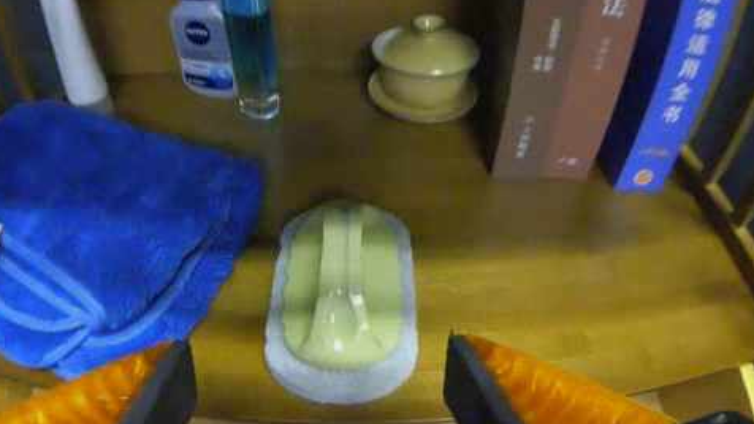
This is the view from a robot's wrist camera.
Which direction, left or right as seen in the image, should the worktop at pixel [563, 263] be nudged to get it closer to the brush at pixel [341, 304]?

left

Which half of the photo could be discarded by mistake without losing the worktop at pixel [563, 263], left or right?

left

